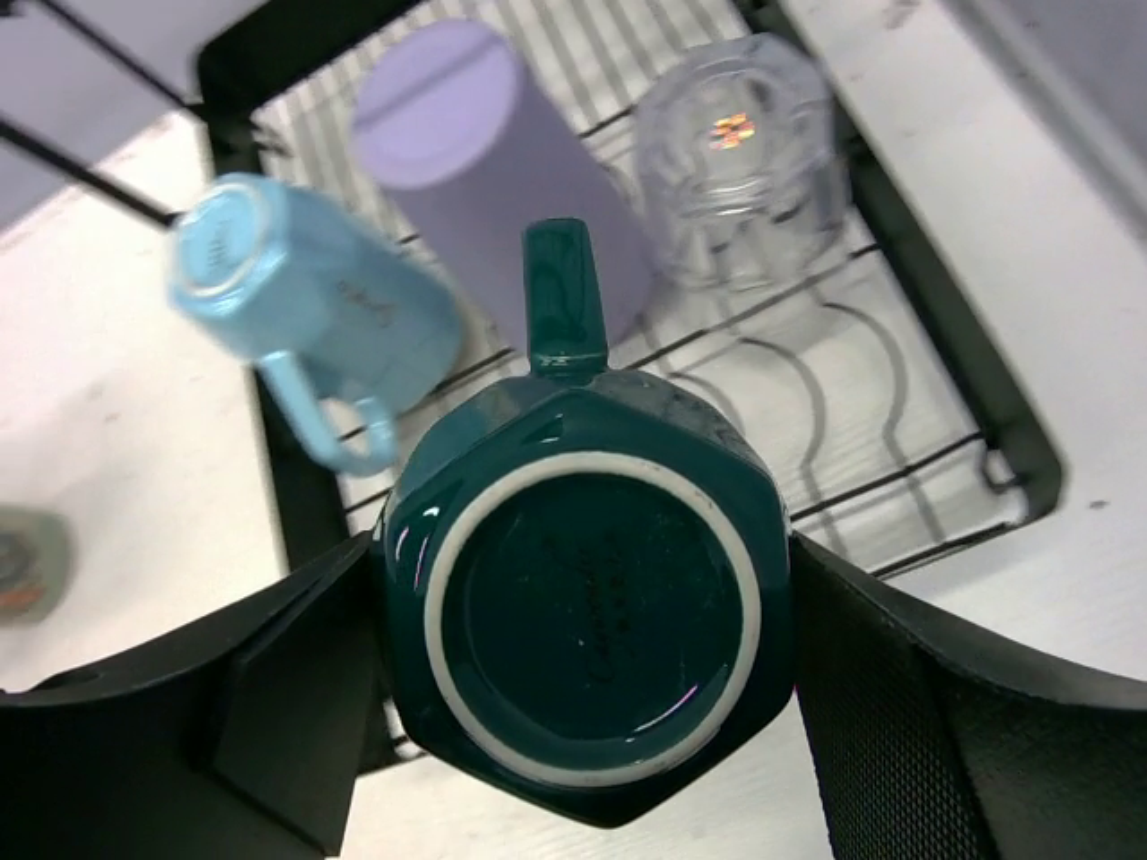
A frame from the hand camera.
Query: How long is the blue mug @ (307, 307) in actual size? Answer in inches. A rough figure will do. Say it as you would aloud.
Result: five inches
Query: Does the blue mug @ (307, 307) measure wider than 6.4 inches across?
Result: no
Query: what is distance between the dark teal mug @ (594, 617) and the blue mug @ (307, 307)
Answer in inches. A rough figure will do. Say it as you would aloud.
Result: eight inches
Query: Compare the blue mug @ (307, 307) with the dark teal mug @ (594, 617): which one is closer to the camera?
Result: the dark teal mug
